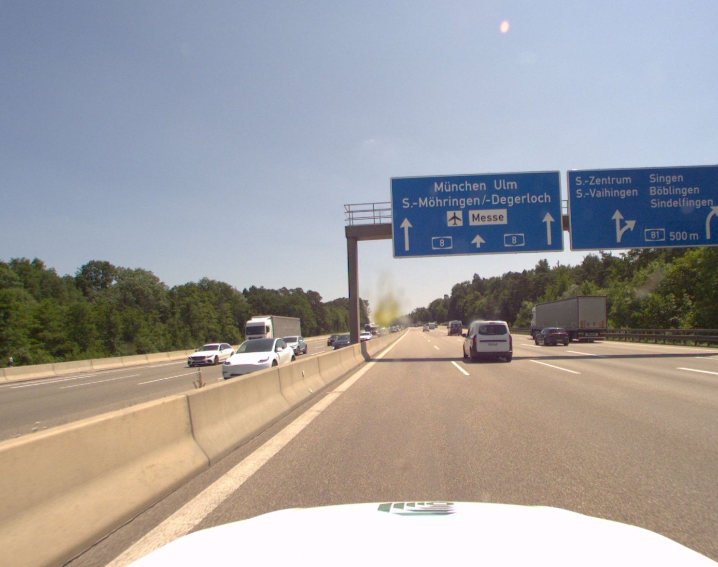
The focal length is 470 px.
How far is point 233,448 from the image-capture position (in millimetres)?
5958

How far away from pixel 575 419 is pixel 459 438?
7.76 feet

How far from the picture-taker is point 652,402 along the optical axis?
27.0ft

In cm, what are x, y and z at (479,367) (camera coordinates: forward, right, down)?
(1680, 452, 307)

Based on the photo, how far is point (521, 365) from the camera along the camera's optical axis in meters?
17.0

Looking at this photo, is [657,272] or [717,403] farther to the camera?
[657,272]

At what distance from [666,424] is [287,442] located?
552 cm

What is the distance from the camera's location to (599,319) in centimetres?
3566

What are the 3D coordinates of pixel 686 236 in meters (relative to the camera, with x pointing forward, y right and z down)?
(23.01, 17.20, -2.45)

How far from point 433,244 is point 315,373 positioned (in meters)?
14.5

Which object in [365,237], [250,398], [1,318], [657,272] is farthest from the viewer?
[1,318]

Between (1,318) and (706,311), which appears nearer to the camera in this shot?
(706,311)

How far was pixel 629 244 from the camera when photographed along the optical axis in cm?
2335

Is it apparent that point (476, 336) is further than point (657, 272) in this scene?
No

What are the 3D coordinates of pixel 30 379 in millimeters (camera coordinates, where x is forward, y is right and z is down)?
(29136, -18843, 5640)

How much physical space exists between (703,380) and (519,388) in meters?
4.97

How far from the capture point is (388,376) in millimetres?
14523

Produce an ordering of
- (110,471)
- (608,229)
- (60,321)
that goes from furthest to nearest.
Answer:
(60,321), (608,229), (110,471)

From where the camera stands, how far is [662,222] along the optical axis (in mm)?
23253

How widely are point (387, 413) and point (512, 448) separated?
3022 millimetres

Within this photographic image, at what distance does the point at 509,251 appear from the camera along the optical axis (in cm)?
2408

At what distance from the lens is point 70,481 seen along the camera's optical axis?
3539 mm

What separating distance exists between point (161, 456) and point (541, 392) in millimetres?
8148
